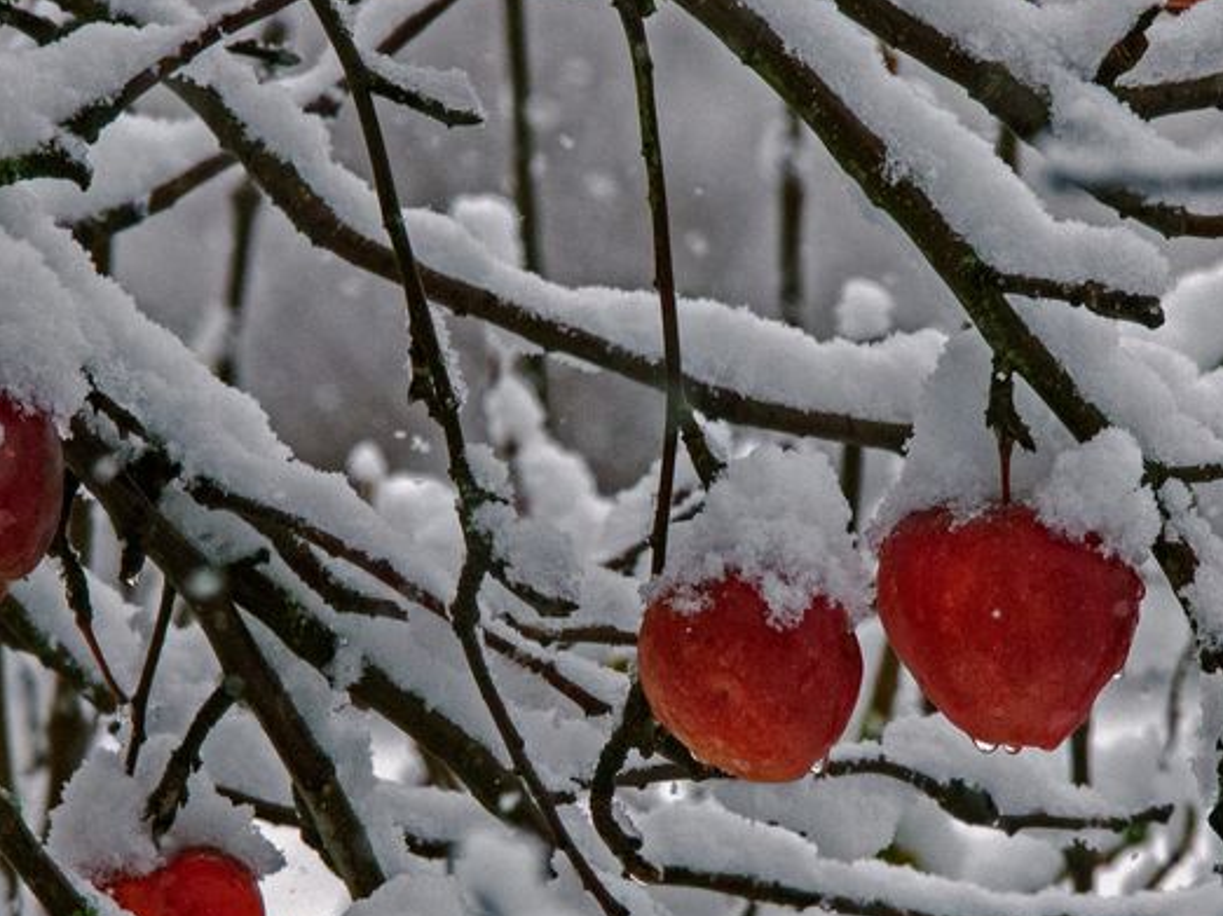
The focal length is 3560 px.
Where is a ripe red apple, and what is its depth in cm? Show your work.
Pixel: (1006, 621)
Endpoints: (882, 549), (1109, 680)
Size in pixels = √((1109 − 882)² + (680 − 549)²) = 262 px
Real size ≈ 7.5 cm
Depth = focal length × real size / size in pixels = 3560 × 7.5 / 262 = 101.9 cm
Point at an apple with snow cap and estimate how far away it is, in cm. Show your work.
Pixel: (757, 621)
Endpoints: (739, 778), (779, 448)
Size in pixels = √((779 − 739)² + (778 − 448)²) = 332 px
Real size ≈ 9.7 cm
Depth = focal length × real size / size in pixels = 3560 × 9.7 / 332 = 104.0 cm
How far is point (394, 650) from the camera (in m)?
1.18
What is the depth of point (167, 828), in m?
1.16
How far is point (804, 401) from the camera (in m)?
1.18
